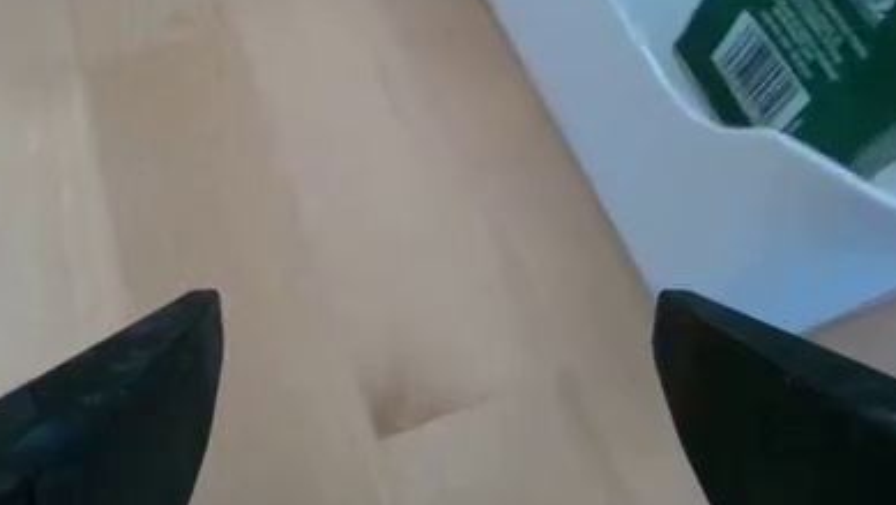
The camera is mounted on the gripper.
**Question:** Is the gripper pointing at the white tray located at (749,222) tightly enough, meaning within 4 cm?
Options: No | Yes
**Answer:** No

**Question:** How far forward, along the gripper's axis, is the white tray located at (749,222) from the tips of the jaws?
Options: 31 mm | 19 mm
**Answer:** 31 mm

